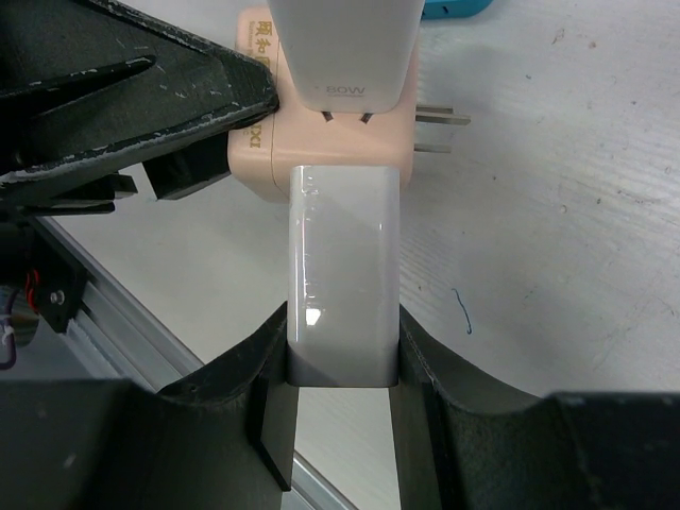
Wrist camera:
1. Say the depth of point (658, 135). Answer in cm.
16.8 centimetres from the camera.
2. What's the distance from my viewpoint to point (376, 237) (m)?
Estimated at 0.112 metres.
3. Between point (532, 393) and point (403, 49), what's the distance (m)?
Straight line: 0.167 metres.
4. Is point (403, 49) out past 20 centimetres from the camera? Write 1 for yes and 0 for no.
0
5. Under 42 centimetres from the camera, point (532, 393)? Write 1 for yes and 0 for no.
1
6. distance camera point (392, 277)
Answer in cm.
Somewhere near 11.3 centimetres.
